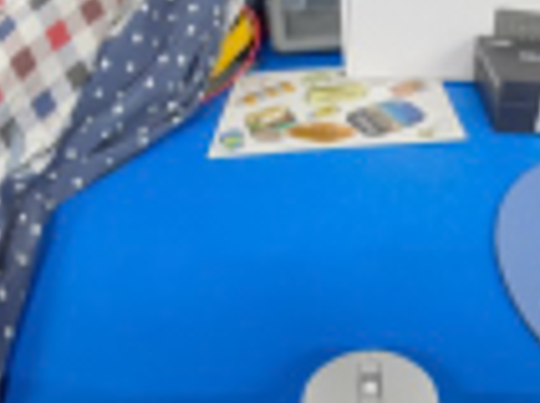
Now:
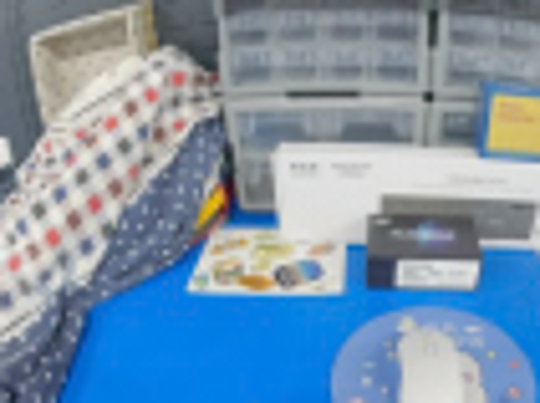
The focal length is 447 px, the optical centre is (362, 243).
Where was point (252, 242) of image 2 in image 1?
[300, 86]
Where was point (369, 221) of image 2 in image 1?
[480, 46]
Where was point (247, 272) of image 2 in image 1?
[303, 122]
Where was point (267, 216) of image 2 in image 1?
[316, 56]
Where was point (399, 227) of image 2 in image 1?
[528, 50]
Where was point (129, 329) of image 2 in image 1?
[118, 227]
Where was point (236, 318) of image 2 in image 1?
[304, 186]
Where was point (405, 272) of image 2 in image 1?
out of view
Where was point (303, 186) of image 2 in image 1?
out of view
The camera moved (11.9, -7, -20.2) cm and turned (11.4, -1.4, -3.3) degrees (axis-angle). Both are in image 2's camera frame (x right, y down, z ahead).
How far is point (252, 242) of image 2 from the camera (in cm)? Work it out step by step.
In image 1: (300, 86)
Lens distortion: too large to triangulate
Depth ≈ 64.3 cm
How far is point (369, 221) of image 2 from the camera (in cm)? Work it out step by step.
In image 1: (480, 46)
Lens distortion: too large to triangulate
Depth ≈ 59.3 cm
